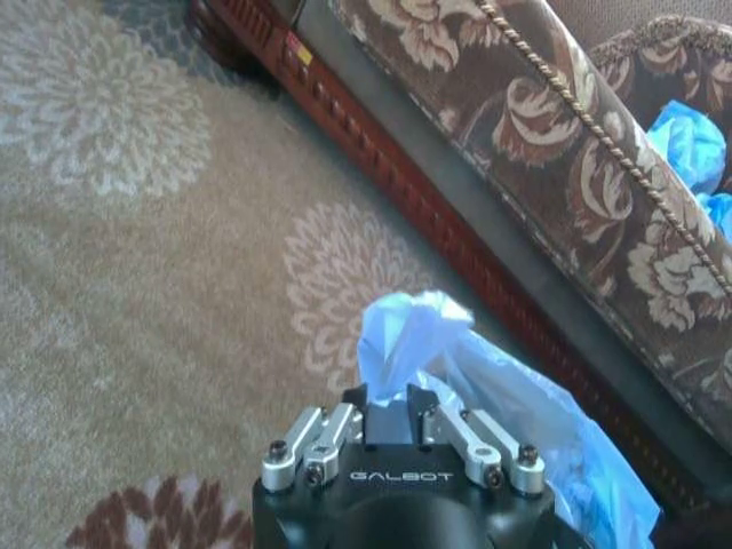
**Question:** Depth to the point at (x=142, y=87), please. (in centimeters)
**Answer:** 63.7 cm

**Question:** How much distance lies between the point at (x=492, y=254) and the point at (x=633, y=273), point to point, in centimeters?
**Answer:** 26.5 cm

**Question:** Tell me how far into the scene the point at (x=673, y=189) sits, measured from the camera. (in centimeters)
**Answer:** 68.4 cm

